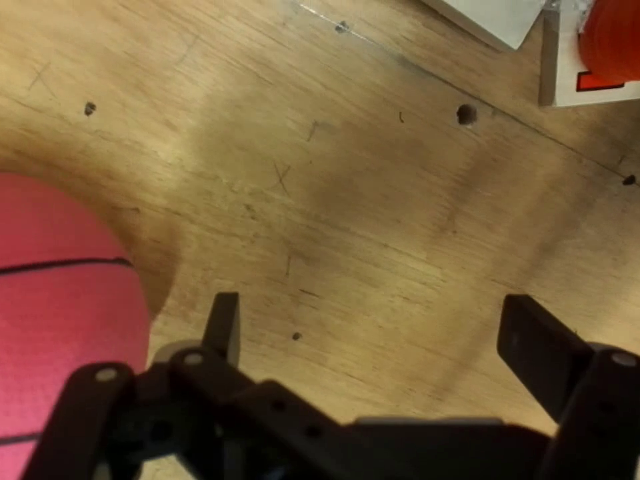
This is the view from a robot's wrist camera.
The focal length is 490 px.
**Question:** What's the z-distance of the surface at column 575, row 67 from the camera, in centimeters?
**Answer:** 21.9 cm.

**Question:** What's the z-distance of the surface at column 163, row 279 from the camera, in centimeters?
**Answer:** 23.0 cm.

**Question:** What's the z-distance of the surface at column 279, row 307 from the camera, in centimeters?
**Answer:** 24.3 cm.

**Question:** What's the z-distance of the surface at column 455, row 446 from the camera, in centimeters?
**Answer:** 9.2 cm.

